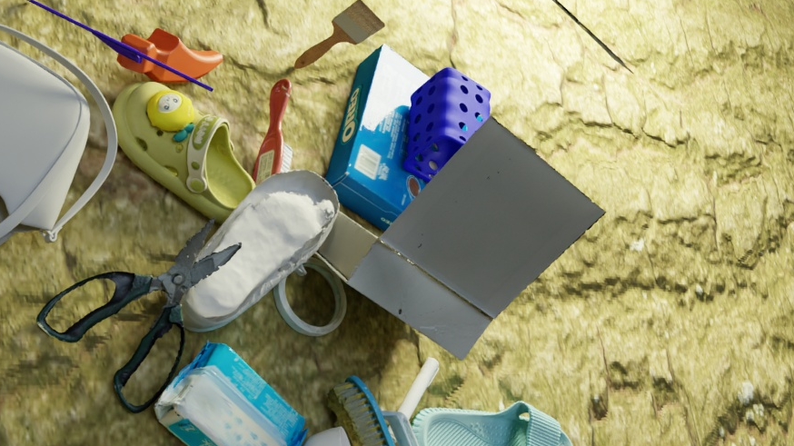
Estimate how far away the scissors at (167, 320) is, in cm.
78.8
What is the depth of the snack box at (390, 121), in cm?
109.3
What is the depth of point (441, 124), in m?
1.00
